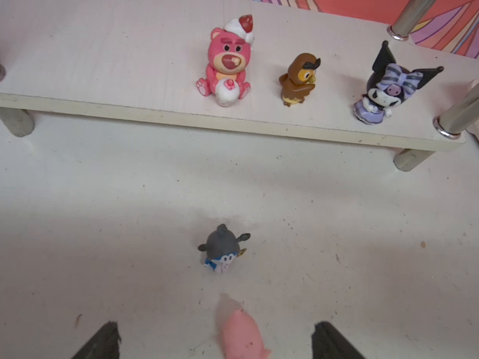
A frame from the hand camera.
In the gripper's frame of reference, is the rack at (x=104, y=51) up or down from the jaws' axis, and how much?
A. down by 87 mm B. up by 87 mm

B

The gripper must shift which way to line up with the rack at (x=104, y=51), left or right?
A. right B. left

B

